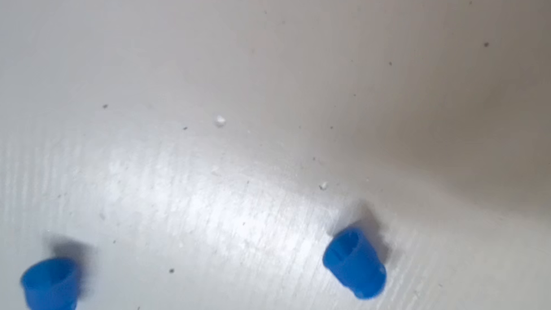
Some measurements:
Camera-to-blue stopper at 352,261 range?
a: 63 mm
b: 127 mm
b

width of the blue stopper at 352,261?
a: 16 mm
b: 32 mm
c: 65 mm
a

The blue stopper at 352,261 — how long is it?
23 mm

